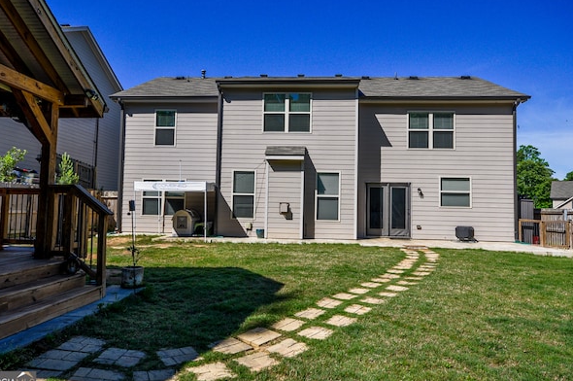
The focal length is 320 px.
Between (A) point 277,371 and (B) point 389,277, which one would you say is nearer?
(A) point 277,371

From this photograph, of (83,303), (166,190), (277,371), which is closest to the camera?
(277,371)

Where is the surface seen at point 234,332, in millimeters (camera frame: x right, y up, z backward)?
(-483, -1318, -3018)

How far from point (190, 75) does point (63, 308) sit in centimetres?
1242

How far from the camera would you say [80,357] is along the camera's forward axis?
8.00 feet

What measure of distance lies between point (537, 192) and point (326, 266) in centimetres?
5350

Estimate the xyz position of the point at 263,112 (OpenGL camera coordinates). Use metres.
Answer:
(-0.79, 2.70, -11.09)

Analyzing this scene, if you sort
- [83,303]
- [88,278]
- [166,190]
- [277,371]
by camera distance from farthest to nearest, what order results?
[166,190]
[88,278]
[83,303]
[277,371]

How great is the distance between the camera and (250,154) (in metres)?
11.1

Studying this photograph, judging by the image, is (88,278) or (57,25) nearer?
(57,25)

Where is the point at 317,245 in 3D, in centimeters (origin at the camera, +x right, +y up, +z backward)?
(88, -157, -931)

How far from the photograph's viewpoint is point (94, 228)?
10.9 metres

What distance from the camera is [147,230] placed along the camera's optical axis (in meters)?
11.6

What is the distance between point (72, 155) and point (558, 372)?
16.3 metres

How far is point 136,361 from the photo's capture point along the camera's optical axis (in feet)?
7.92

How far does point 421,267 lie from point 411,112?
6793 millimetres

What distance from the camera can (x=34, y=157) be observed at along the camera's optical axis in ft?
41.3

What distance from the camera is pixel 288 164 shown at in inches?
421

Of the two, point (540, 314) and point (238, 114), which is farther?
point (238, 114)

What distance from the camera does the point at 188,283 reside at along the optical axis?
190 inches

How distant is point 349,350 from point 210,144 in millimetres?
10042

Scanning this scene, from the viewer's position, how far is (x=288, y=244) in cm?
948

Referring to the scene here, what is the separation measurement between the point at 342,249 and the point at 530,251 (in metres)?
5.30
